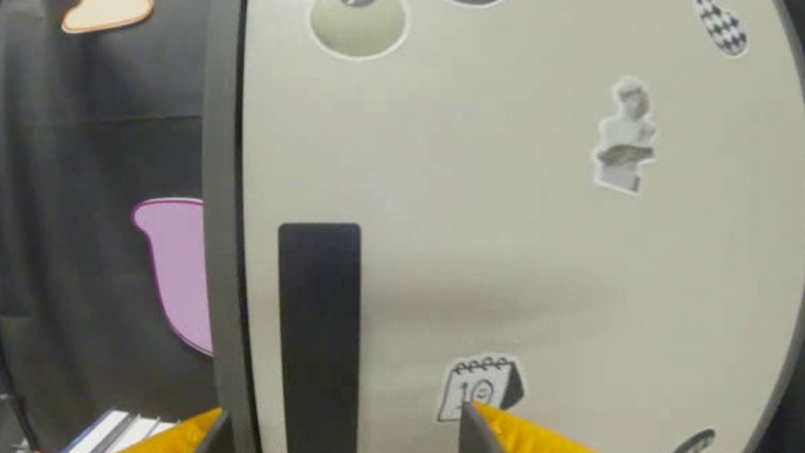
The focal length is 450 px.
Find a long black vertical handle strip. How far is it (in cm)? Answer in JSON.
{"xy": [320, 360], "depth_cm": 19.9}
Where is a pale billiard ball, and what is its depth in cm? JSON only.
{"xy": [358, 19], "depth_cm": 18.3}
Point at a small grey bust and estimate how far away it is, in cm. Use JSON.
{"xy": [624, 137], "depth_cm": 18.7}
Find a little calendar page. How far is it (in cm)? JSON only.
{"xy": [480, 387], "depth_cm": 20.1}
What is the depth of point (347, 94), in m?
0.19
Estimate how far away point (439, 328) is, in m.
0.20
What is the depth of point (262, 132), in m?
0.19
